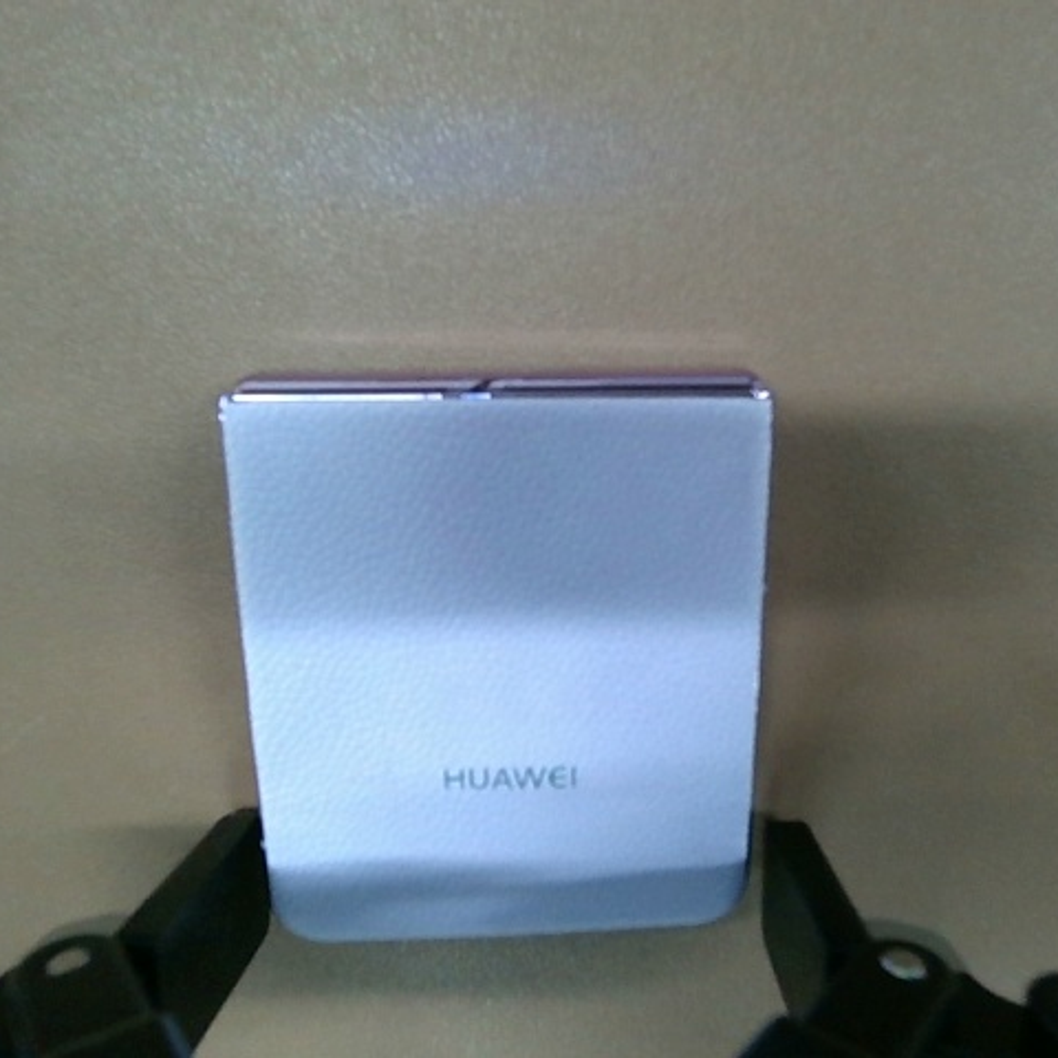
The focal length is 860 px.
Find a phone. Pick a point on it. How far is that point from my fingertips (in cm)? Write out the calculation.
Where the fingertips would meet: pixel (524, 843), depth ≈ 16.4 cm
Phone: pixel (499, 640), depth ≈ 12.6 cm
Ahead = object depth − fingertip depth = 12.6 − 16.4 = -3.8 cm
Right of the fingertips ≈ -0.1 cm
Down from the fingertips ≈ -4.4 cm
Distance = √(ahead² + right² + down²) = √((-3.8)² + (-0.1)² + (-4.4)²) = 5.8 cm
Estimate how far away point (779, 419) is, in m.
0.132
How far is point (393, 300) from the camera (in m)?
0.126
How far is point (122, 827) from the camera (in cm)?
14.5
